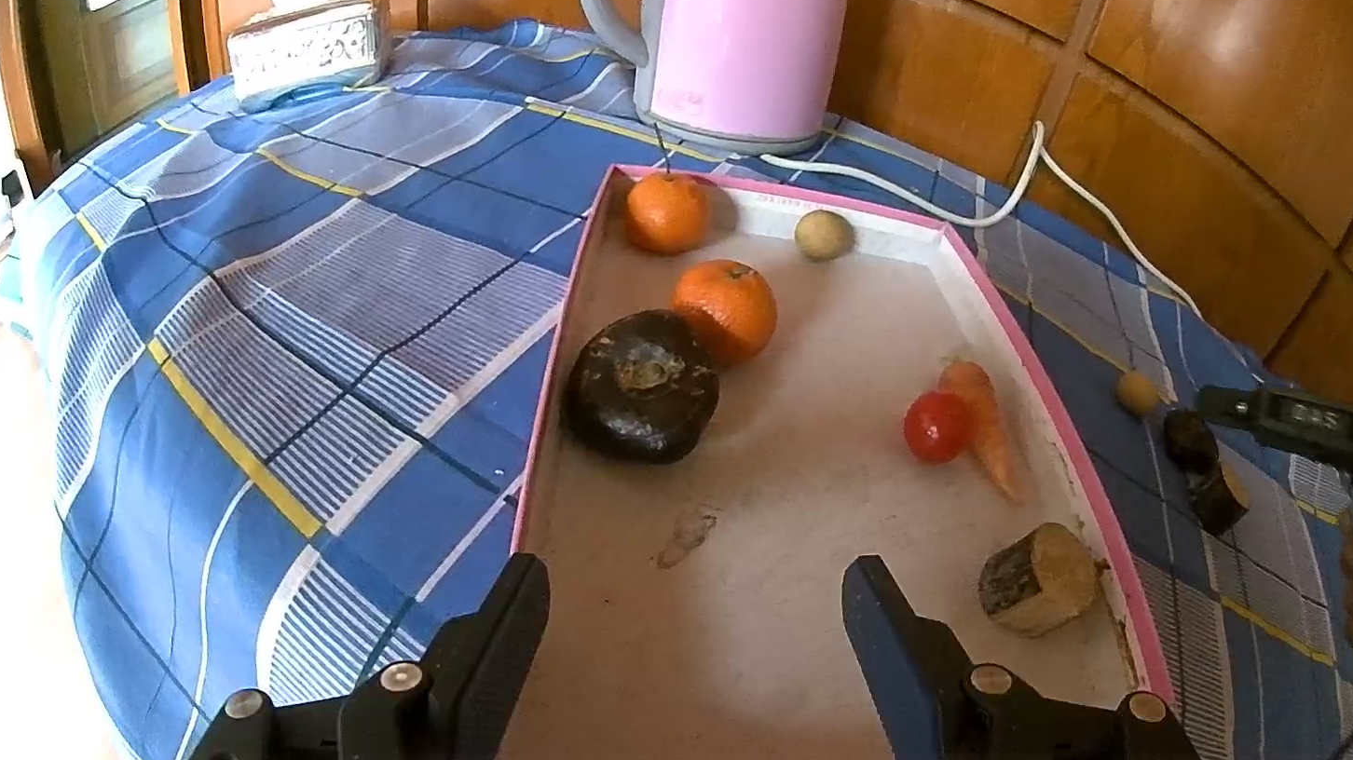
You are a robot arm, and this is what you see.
Does a leftward nudge carry the red tomato seen at <938, 420> toward the centre or away from the centre of the image?
A) toward the centre
B) away from the centre
A
Claim one: the pink kettle seen at <731, 54> sits left of the red tomato seen at <938, 420>. Claim two: the pink kettle seen at <731, 54> sits right of the red tomato seen at <938, 420>. Which claim is false, the first claim or the second claim?
A) the first claim
B) the second claim
B
In a re-render with exponential distance fog, which would show stronger contrast, the dark round fruit seen at <643, 382> or the pink kettle seen at <731, 54>?
A) the pink kettle
B) the dark round fruit
B
With equal real widths, which would appear wider in the image: the pink kettle seen at <731, 54> or the red tomato seen at <938, 420>?
A) the red tomato
B) the pink kettle
A
In top-left-origin pixel coordinates, is the y of the pink kettle seen at <731, 54> minus the y of the dark round fruit seen at <643, 382> negative or positive?
A) positive
B) negative
B
The silver tissue box seen at <337, 42> should sit in the middle of the final image. Trimming is not allowed, only adding canvas: which side, right or left?
A) left
B) right
A
